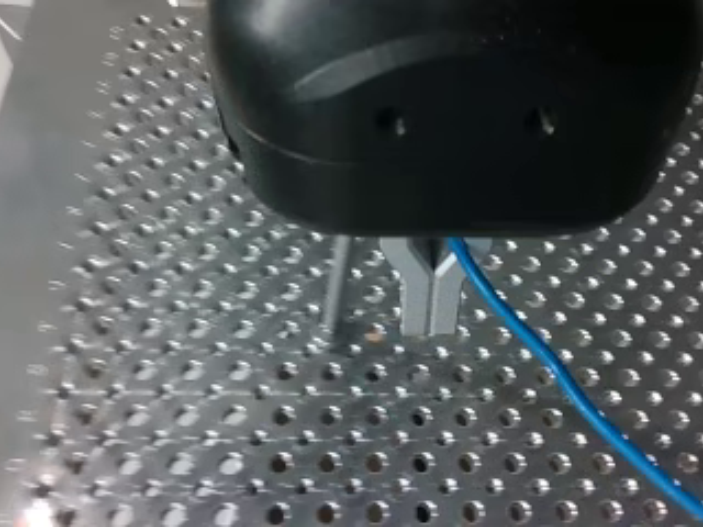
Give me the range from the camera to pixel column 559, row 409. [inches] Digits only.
11.7
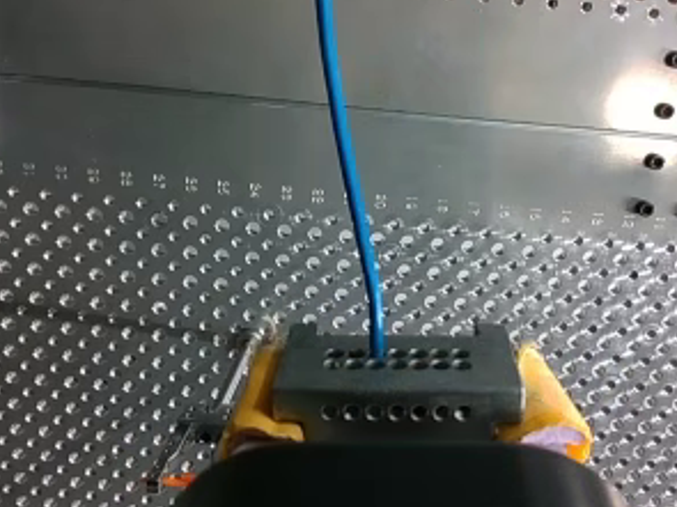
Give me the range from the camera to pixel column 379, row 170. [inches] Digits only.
17.1
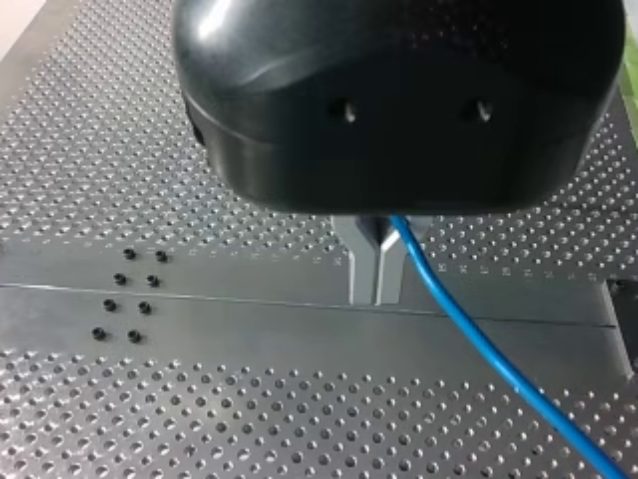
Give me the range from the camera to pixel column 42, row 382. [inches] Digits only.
19.3
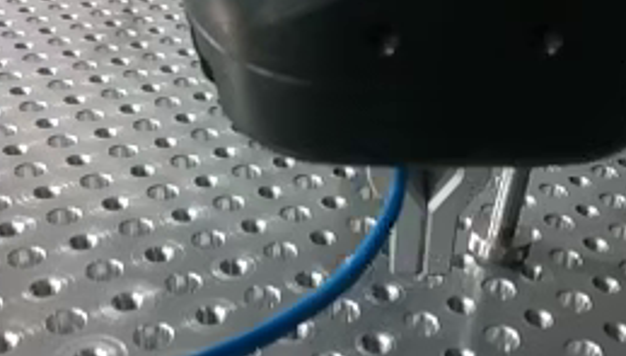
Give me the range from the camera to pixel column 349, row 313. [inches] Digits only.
7.1
